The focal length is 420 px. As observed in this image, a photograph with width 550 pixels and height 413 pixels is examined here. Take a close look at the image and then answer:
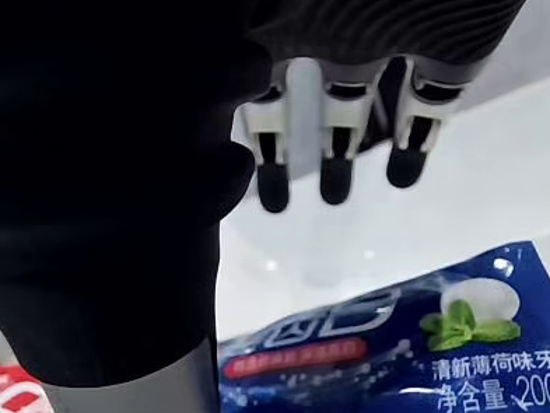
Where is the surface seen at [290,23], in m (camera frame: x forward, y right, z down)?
(0.084, 0.003, -0.034)

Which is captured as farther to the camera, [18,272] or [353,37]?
[353,37]

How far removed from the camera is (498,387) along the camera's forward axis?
0.267ft

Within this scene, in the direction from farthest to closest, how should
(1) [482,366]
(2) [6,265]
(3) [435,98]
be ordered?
(3) [435,98] → (1) [482,366] → (2) [6,265]

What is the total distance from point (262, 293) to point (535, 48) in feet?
1.24

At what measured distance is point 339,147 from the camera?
0.16m

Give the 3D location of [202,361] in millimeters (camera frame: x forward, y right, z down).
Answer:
(67, -12, 25)

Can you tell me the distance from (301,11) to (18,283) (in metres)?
0.07

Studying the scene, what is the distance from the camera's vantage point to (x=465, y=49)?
94mm

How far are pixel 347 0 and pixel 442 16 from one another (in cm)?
1.9

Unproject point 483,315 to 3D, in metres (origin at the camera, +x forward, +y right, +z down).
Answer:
(0.096, 0.050, 0.026)

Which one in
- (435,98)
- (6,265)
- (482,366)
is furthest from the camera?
(435,98)

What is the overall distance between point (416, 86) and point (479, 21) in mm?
39

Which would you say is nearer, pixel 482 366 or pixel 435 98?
pixel 482 366

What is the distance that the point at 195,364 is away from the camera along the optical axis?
65 millimetres

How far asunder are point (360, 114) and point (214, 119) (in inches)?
3.99

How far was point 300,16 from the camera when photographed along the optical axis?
0.276 feet

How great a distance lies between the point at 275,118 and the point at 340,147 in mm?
27

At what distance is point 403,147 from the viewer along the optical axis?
171mm

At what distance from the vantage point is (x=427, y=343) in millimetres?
97

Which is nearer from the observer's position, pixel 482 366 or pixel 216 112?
pixel 216 112

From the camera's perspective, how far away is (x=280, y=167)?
188 mm

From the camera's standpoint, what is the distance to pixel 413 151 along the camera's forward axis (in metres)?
0.17
